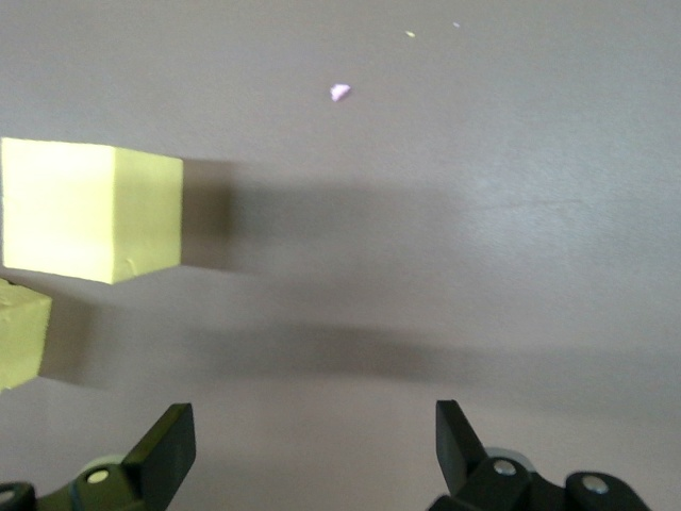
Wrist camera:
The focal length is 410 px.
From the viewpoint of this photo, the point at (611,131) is 20.3 centimeters away.
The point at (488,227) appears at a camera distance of 21.9 centimeters.
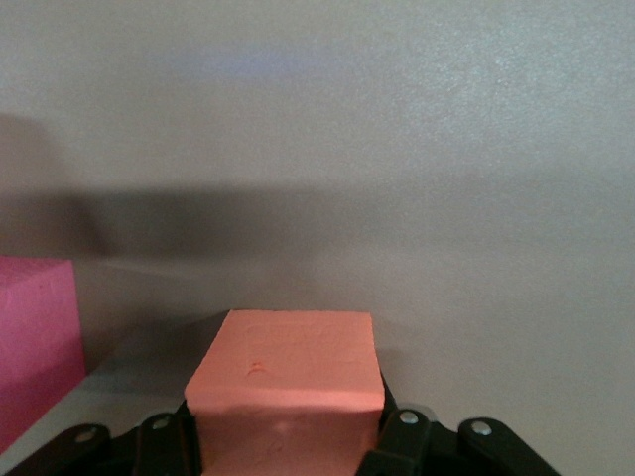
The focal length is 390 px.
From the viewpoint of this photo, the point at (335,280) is 16.6 centimeters away.
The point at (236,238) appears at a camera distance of 16.3 centimeters.
